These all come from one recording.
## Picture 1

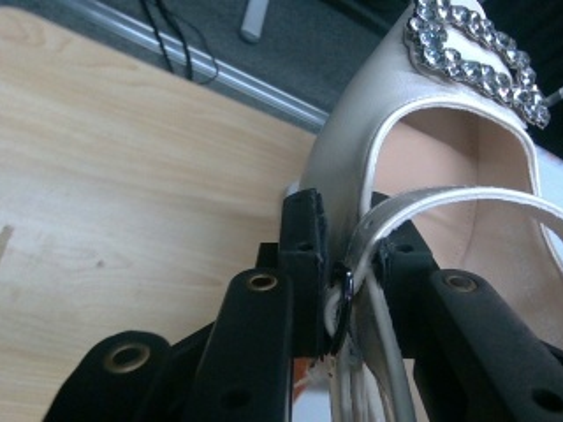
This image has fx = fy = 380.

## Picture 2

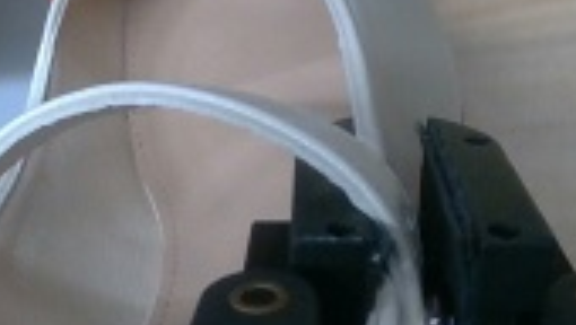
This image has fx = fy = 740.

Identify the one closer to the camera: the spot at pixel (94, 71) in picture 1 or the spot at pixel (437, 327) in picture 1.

Of the spot at pixel (94, 71) in picture 1 and the spot at pixel (437, 327) in picture 1, the shallower in depth is the spot at pixel (437, 327) in picture 1.

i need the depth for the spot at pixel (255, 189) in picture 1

The distance between the camera and the spot at pixel (255, 189) in picture 1 comes out to 14.8 inches.

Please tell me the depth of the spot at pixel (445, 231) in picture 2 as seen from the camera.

Measured from the camera, the spot at pixel (445, 231) in picture 2 is 3.3 inches away.

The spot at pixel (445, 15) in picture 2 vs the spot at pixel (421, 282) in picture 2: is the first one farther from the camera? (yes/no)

yes

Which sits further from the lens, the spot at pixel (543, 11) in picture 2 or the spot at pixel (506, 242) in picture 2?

Of the two, the spot at pixel (506, 242) in picture 2 and the spot at pixel (543, 11) in picture 2, the farther is the spot at pixel (543, 11) in picture 2.

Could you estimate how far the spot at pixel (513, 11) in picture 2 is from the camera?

The depth at the spot at pixel (513, 11) in picture 2 is 8.3 inches.

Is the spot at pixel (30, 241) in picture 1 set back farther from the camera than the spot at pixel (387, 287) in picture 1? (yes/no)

yes

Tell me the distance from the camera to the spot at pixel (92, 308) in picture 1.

The spot at pixel (92, 308) in picture 1 is at a depth of 10.8 inches.

